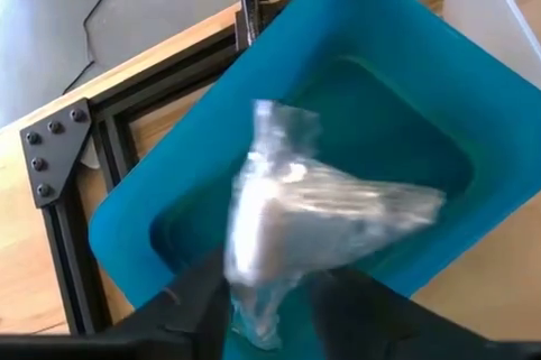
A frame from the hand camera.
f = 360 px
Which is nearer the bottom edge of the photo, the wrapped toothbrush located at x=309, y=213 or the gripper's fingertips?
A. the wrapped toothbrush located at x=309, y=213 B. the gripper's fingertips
B
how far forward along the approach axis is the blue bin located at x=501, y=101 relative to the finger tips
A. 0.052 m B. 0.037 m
A
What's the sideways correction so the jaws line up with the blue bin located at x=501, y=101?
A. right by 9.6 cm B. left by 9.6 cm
A
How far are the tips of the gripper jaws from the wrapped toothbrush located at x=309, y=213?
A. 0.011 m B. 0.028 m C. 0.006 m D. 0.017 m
B
